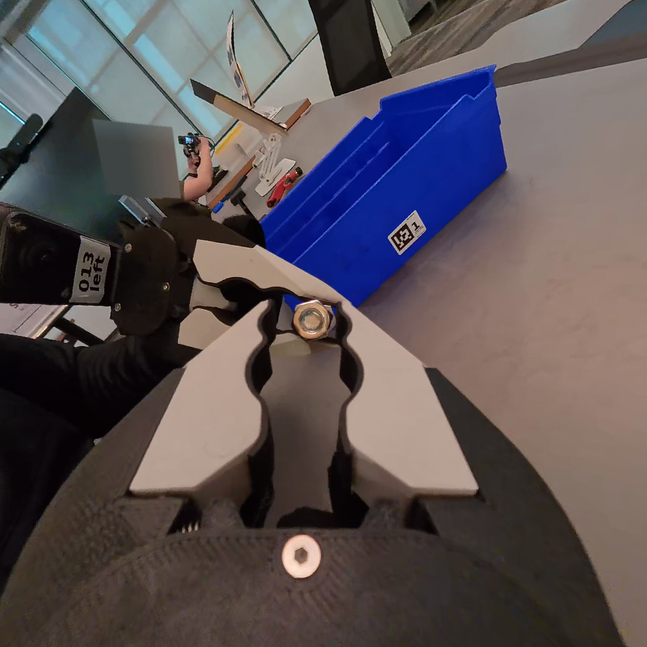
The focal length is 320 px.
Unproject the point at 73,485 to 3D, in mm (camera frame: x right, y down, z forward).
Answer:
(-49, 32, 59)

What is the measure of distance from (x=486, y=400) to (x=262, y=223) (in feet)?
1.296

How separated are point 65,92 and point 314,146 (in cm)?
435.8

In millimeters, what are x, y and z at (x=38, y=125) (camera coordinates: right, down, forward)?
(-2445, -1690, 2670)

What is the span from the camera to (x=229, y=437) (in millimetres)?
71

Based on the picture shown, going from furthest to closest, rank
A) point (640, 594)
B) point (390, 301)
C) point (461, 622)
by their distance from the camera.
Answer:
point (390, 301)
point (640, 594)
point (461, 622)

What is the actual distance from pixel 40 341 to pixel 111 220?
355.5cm

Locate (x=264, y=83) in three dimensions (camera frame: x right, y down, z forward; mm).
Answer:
(-821, -3209, 4394)

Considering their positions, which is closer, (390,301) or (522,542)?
(522,542)

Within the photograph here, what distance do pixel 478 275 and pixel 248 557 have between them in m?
0.312

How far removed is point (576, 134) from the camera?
1.126 feet

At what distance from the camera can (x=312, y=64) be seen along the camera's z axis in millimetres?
4378

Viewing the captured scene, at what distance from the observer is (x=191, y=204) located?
206.7 cm

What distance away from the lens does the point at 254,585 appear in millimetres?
44

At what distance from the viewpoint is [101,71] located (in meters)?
3.735

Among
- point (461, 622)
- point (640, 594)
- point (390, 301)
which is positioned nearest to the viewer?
point (461, 622)

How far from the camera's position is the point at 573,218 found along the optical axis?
28.3 centimetres

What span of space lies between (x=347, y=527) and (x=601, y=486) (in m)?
0.155

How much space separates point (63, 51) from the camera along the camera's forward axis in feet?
11.609

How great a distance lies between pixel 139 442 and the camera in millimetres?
68

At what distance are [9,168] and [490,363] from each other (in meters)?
4.083

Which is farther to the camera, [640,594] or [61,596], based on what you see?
[640,594]
